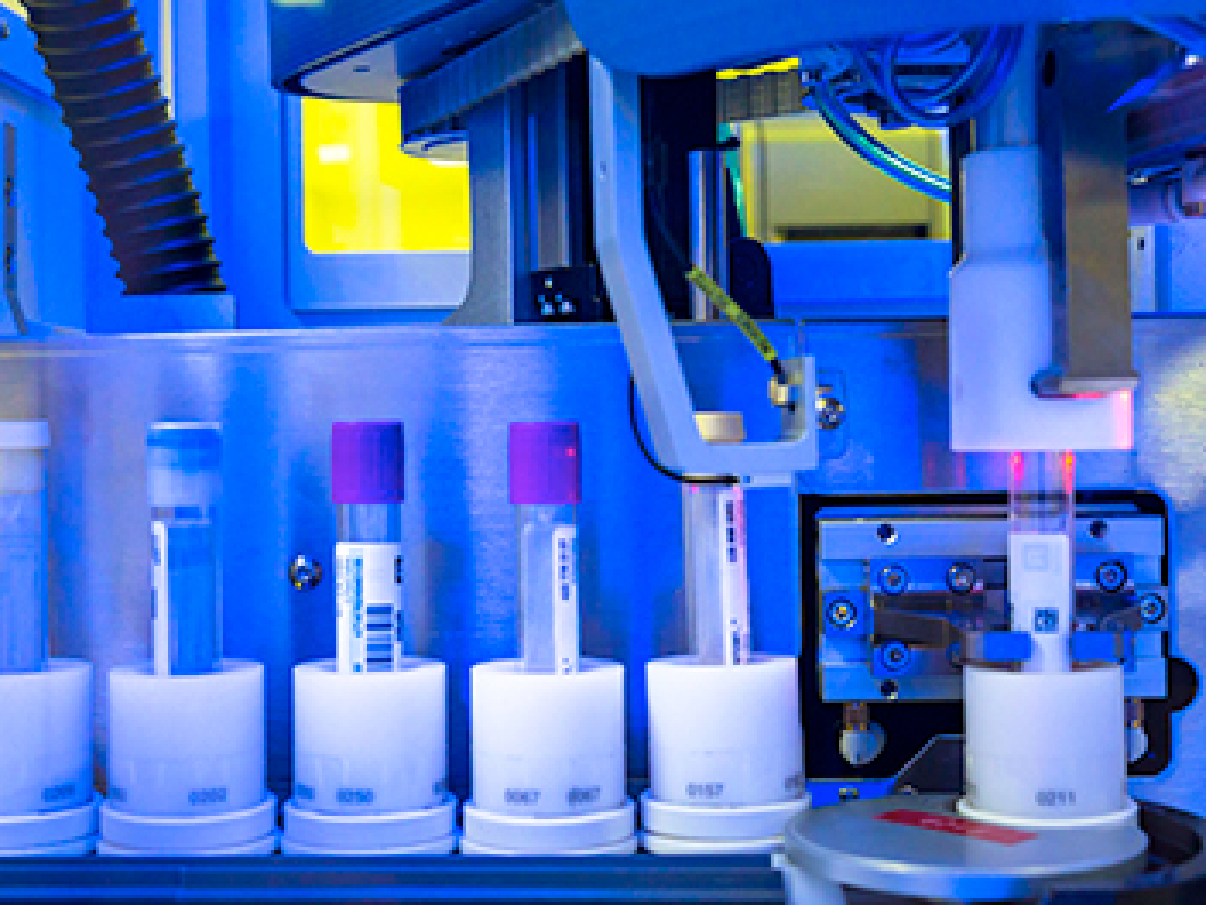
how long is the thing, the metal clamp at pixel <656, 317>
Judging from the image, the metal clamp at pixel <656, 317> is about 0.090 m long.
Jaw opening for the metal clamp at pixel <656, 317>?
The metal clamp at pixel <656, 317> is approximately 0.038 m in width.
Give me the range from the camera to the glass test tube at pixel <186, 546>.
The estimated depth of the glass test tube at pixel <186, 546> from the camera is 0.470 m.
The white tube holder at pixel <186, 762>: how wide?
The white tube holder at pixel <186, 762> measures 0.037 m across.
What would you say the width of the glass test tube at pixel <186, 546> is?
The estimated width of the glass test tube at pixel <186, 546> is 0.015 m.
